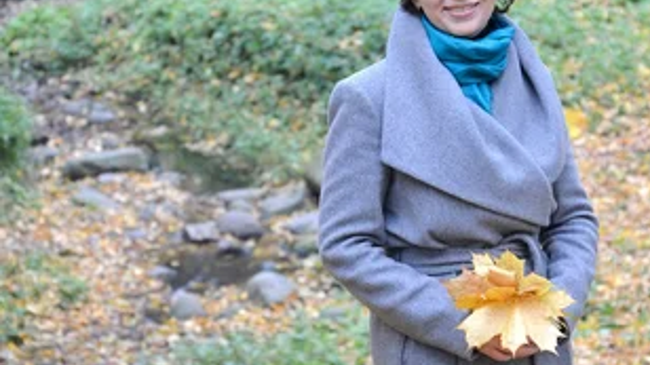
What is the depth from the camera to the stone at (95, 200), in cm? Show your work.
Opposite edges: (73, 192), (117, 207)
True size parallel to the image plane ≈ 33.9 cm
Size in the image = √((117 - 73)² + (207 - 192)²) = 46 px
Focal length ≈ 1510 px
Depth = focal length · true size / size in the image = 1510 · 33.9 / 46 = 1112.8 cm
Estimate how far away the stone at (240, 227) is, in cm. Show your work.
Opposite edges: (216, 221), (263, 228)
True size parallel to the image plane ≈ 33.1 cm
Size in the image = √((263 - 216)² + (228 - 221)²) = 48 px
Depth = focal length · true size / size in the image = 1510 · 33.1 / 48 = 1041.3 cm
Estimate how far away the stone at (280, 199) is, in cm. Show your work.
Opposite edges: (261, 212), (307, 190)
True size parallel to the image plane ≈ 36.7 cm
Size in the image = √((307 - 261)² + (212 - 190)²) = 51 px
Depth = focal length · true size / size in the image = 1510 · 36.7 / 51 = 1086.6 cm
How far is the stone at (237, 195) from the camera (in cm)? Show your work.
Opposite edges: (216, 195), (261, 195)
True size parallel to the image plane ≈ 32.7 cm
Size in the image = 261 - 216 = 45 px
Depth = focal length · true size / size in the image = 1510 · 32.7 / 45 = 1097.3 cm
